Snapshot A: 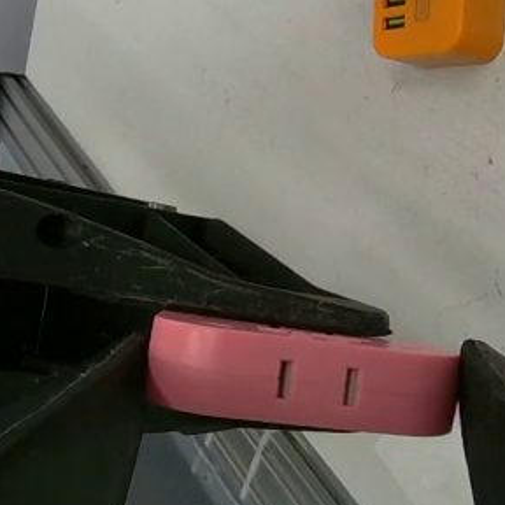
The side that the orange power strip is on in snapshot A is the right.
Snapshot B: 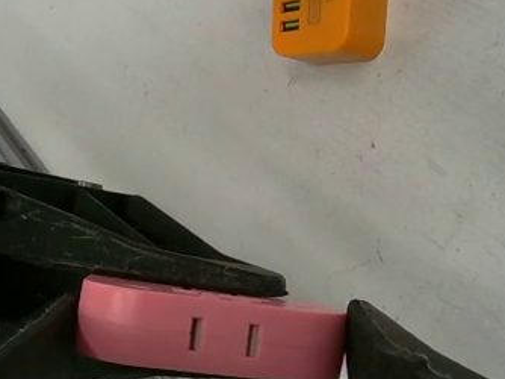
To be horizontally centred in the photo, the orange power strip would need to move left.
